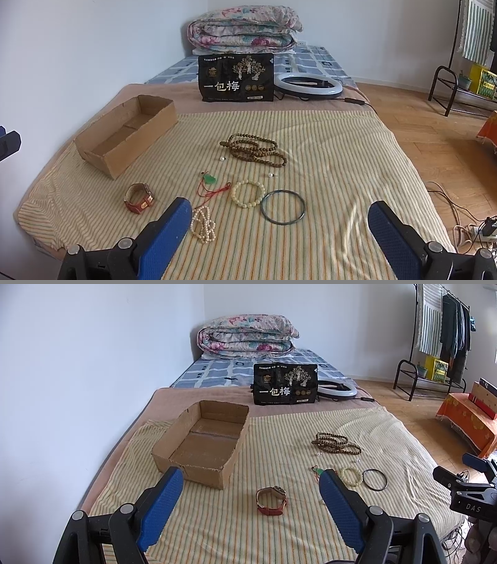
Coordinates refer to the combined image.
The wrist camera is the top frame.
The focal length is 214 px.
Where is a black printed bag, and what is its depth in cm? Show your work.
Position in the image: (236, 83)
Edge pixels: (236, 53), (236, 102)
Apparent span = 102 − 53 = 49 px
Actual span ≈ 14.9 cm
Distance = focal length × actual span / apparent span = 214 × 14.9 / 49 = 65.1 cm
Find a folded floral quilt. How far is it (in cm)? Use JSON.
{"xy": [245, 27], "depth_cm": 121.6}
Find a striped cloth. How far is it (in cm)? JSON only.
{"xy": [310, 261], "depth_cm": 24.7}
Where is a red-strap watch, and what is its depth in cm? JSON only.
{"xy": [138, 197], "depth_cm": 31.6}
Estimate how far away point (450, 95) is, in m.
1.718
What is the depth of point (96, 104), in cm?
58.1
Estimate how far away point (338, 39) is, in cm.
165.5
